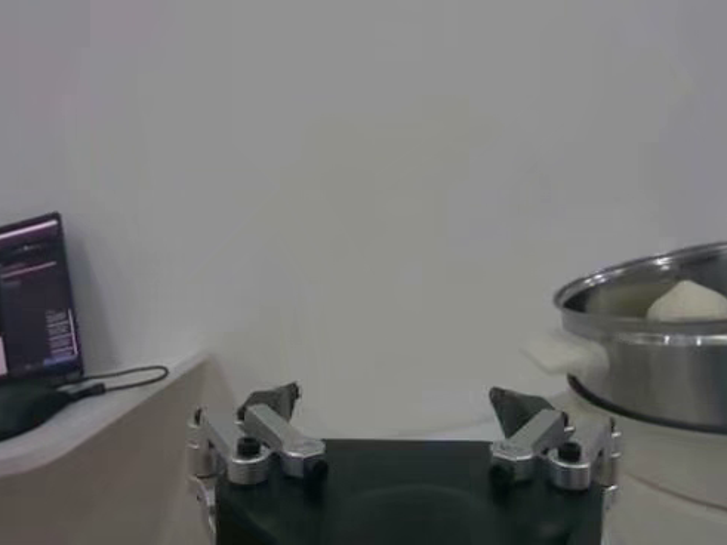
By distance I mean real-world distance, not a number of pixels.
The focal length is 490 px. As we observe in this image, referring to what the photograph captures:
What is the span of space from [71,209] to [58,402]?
33.8 centimetres

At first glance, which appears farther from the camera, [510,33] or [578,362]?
[510,33]

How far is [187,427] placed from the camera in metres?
0.770

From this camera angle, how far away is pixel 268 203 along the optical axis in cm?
72.6

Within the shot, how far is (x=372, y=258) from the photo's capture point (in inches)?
28.22

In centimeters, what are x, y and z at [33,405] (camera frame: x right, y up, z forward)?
(-34.2, -13.7, 50.8)

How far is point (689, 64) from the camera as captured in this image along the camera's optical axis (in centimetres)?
64.5

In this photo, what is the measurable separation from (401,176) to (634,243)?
1.121 feet

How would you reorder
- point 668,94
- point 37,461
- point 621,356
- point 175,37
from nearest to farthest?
point 621,356 < point 37,461 < point 668,94 < point 175,37

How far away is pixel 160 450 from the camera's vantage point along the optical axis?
2.554 ft

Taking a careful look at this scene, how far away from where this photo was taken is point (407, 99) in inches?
27.25

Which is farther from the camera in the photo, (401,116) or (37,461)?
(401,116)

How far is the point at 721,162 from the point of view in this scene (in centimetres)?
65.0

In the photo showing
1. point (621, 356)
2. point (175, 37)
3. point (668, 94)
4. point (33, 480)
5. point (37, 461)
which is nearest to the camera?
point (621, 356)

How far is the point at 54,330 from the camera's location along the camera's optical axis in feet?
2.380

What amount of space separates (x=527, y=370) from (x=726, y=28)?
0.537 metres

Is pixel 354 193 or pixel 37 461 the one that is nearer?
pixel 37 461

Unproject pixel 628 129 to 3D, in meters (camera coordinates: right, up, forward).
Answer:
(0.368, 0.198, 0.662)

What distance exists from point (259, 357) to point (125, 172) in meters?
0.346

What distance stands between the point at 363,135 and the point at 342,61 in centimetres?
10.9

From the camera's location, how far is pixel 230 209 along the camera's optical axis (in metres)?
0.732

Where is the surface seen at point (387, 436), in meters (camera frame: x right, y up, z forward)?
(0.036, -0.248, 0.738)

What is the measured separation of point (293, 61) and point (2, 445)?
1.891 feet
